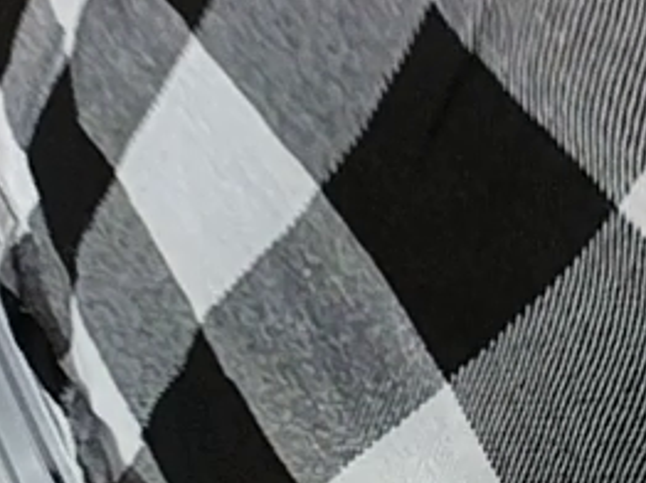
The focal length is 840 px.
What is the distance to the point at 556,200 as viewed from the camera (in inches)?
4.26

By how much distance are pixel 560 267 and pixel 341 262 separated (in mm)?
40

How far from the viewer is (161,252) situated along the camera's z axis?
0.17 meters

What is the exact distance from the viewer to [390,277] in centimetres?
13.1

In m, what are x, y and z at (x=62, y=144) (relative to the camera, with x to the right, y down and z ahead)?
(-0.061, -0.023, 0.191)

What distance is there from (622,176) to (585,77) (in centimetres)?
1.3

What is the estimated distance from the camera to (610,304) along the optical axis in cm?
10.4

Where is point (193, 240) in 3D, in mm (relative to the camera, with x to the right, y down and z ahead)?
(-25, 0, 161)

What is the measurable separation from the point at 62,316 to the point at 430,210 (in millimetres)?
128

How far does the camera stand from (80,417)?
202 mm

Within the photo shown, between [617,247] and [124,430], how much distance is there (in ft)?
0.43

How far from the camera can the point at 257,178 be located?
14.8cm

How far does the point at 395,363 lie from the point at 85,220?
89 millimetres

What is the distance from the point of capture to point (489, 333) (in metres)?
0.12

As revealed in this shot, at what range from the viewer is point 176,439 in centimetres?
17.1

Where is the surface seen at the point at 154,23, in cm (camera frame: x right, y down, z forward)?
(-3.4, -4.3, 16.1)

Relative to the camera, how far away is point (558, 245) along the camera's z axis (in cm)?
10.9

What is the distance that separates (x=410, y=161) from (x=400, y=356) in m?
0.03
